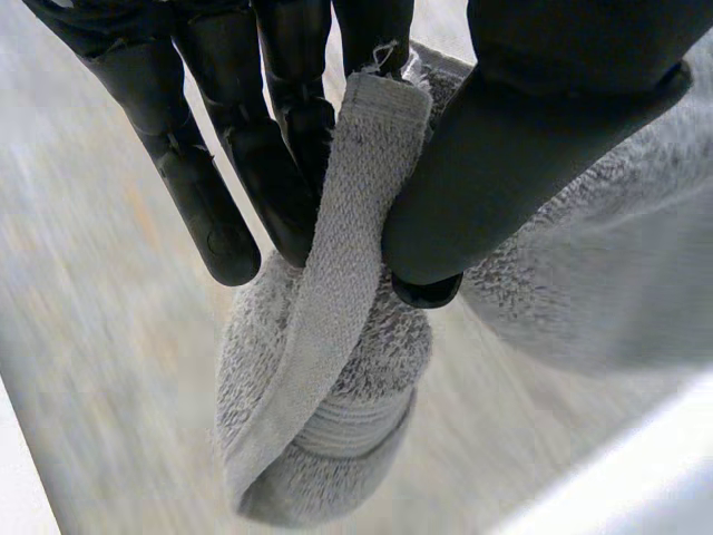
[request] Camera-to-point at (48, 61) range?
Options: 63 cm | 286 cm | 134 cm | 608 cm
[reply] 63 cm
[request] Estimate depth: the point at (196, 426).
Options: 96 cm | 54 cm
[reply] 54 cm
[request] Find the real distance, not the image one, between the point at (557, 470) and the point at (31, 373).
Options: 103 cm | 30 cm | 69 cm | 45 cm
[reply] 69 cm
